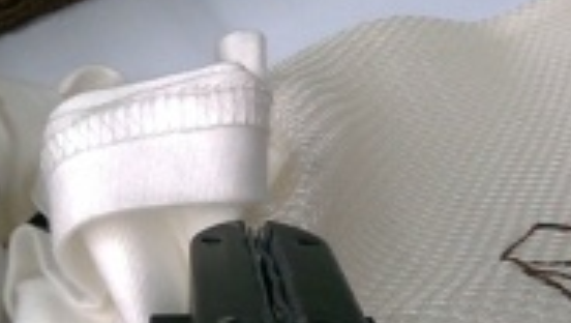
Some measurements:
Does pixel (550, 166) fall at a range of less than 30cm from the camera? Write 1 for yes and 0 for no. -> 1
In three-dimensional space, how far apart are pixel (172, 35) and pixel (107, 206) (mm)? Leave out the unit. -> 188
